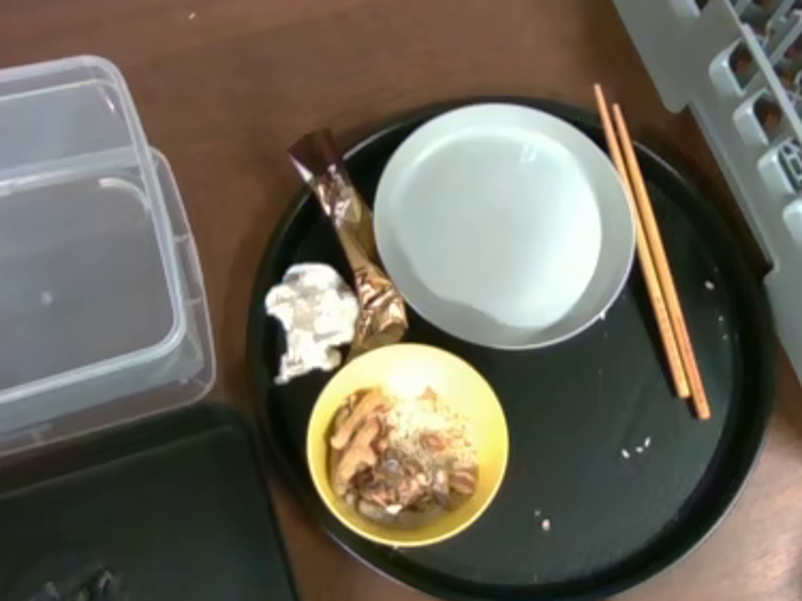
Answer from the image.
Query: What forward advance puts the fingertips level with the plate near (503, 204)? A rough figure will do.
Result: 44cm
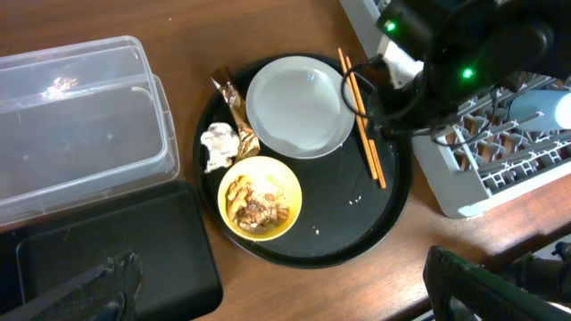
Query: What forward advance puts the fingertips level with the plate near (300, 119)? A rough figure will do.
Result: 41cm
